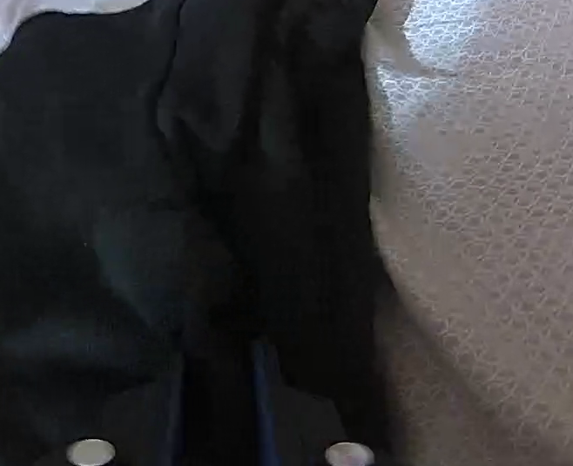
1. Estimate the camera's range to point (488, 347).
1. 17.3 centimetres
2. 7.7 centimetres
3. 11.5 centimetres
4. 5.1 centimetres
3. 11.5 centimetres
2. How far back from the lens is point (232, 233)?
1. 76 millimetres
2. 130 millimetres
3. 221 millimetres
2. 130 millimetres
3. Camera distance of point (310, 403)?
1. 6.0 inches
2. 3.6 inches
2. 3.6 inches
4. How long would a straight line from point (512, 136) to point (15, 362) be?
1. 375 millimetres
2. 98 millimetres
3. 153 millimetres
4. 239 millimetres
3. 153 millimetres
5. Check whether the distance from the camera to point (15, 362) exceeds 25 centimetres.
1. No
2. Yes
1. No
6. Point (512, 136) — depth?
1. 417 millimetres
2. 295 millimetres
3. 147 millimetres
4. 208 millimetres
3. 147 millimetres
